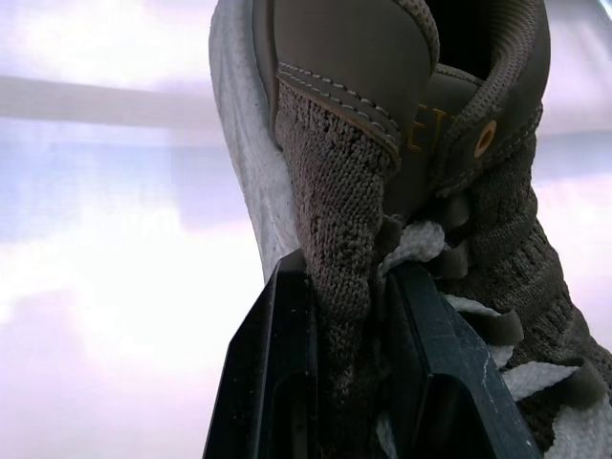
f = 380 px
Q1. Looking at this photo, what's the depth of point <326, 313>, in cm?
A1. The depth is 7.2 centimetres.

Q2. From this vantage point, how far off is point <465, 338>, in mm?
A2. About 66 millimetres from the camera.

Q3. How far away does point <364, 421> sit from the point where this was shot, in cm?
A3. It's 7.4 centimetres away.

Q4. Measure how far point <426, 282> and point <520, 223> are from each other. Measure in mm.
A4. Roughly 39 millimetres.

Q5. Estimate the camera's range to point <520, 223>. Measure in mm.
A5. The depth is 96 millimetres.

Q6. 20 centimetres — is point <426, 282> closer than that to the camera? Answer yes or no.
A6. Yes

